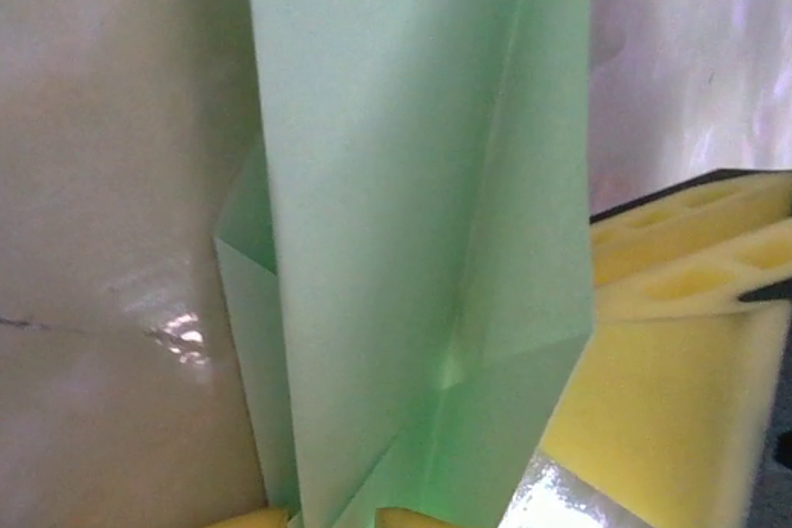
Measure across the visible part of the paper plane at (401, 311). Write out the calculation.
Actual size ~ 5.0 cm
Endpoints: (229, 311), (591, 311)
Size in the image = 591 - 229 = 362 px
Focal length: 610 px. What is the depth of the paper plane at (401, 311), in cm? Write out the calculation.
Depth = focal length * actual size / size in the image = 610 * 5.0 / 362 = 8.4 cm
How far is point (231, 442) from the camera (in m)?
0.085
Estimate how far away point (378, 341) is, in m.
0.095
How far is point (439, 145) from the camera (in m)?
0.093
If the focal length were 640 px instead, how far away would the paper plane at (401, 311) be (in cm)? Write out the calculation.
Depth = focal length * actual size / size in the image = 640 * 5.0 / 362 = 8.8 cm
